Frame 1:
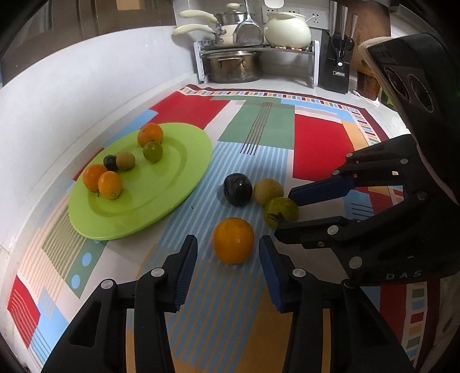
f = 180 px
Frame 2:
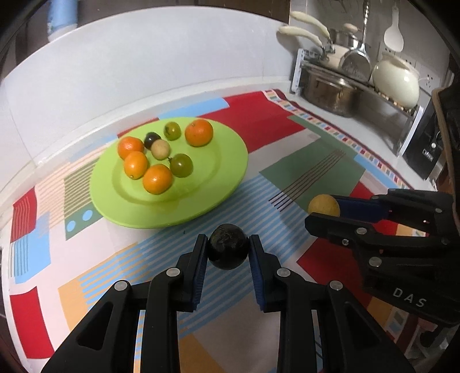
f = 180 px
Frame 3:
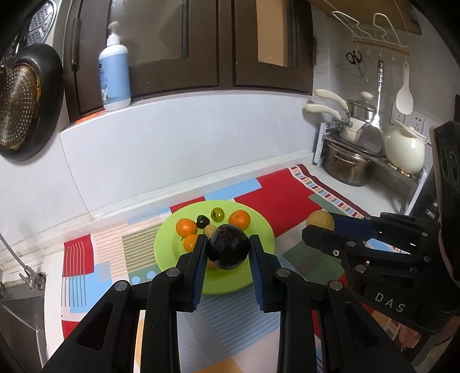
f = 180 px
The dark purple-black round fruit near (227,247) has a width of 1 in.
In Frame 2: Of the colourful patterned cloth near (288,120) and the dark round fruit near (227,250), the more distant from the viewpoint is the colourful patterned cloth.
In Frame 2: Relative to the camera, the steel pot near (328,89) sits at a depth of 15 in.
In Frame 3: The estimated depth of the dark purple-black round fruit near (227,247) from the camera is 4 in.
